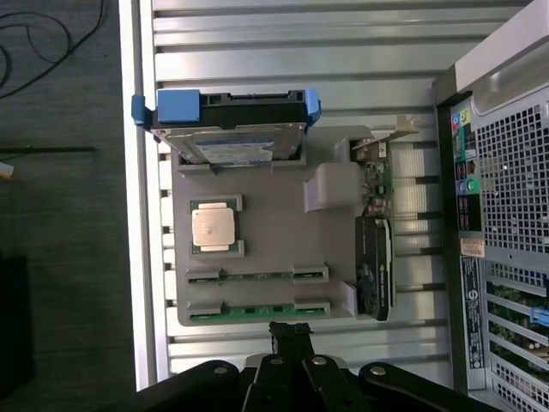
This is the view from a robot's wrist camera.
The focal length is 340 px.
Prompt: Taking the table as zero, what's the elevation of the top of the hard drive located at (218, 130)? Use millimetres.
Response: 165 mm.

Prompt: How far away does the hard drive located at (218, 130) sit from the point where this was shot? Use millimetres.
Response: 220 mm.

